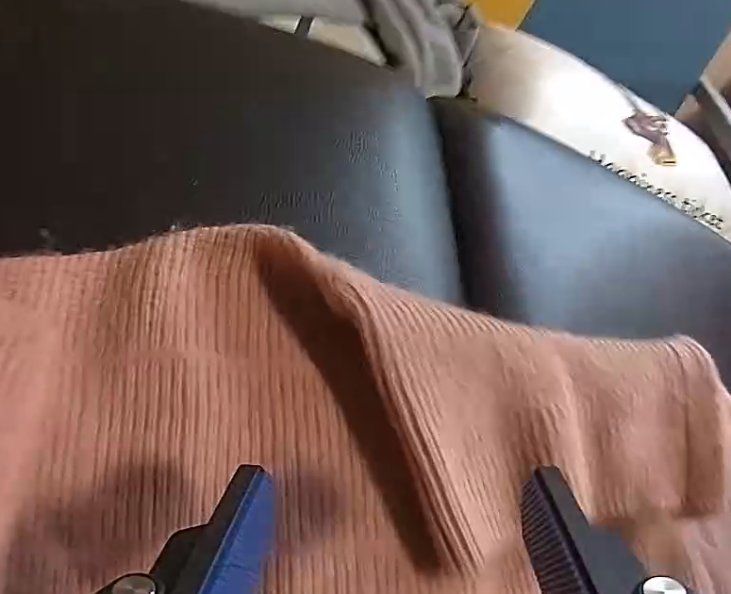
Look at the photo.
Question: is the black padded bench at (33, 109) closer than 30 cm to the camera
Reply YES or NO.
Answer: YES

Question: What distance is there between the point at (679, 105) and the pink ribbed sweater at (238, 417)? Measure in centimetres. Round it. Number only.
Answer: 105

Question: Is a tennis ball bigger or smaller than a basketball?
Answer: A tennis ball is smaller than a basketball.

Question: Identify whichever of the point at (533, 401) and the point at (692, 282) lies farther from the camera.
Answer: point at (692, 282)

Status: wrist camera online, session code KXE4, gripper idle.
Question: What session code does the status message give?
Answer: KXE4

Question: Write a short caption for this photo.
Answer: Ribbed knit fabric beneath a robot gripper

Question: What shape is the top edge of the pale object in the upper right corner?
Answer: It is a smooth, rounded curve.

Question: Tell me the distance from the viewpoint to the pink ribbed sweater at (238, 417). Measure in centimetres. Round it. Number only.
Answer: 16

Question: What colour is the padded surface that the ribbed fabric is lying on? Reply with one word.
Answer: Black

